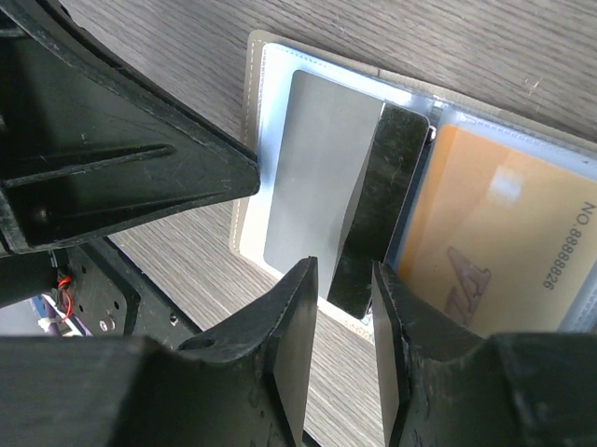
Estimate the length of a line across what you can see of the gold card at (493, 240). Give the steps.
Real span ~ 5.3 cm
Edge pixels: (413, 208), (585, 277)
Apparent span = sqrt((585 - 413)**2 + (277 - 208)**2) = 185 px
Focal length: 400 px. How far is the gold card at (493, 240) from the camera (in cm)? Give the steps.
Depth = focal length * real span / apparent span = 400 * 5.3 / 185 = 11.5 cm
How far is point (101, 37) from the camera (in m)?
0.218
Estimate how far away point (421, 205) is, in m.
0.131
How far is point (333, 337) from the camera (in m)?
0.185
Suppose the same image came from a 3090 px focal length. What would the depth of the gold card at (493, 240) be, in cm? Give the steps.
Depth = focal length * real span / apparent span = 3090 * 5.3 / 185 = 88.5 cm
